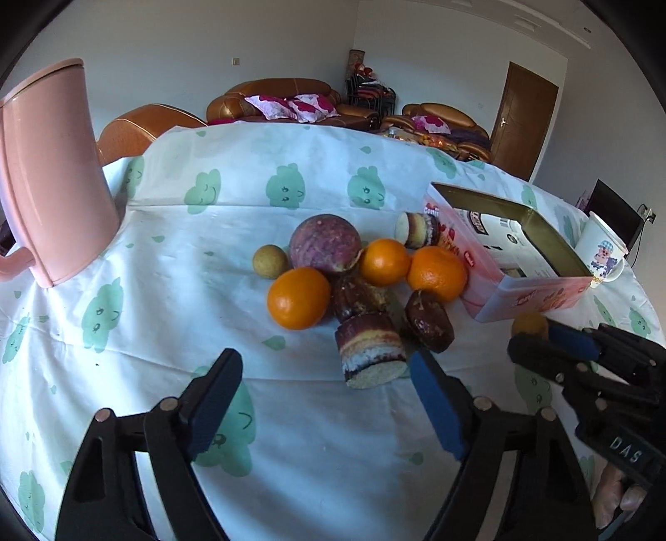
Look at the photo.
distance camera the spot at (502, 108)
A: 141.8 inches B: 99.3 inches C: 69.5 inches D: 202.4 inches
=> B
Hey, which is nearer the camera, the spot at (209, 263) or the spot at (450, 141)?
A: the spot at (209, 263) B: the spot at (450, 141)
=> A
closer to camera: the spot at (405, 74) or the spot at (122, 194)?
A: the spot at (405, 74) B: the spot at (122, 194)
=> B
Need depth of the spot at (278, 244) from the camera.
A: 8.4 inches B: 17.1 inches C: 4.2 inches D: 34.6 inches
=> A
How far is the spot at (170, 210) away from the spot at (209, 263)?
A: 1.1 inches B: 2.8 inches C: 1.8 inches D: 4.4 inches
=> D
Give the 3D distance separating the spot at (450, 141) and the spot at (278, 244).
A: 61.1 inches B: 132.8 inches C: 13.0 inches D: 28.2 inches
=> B
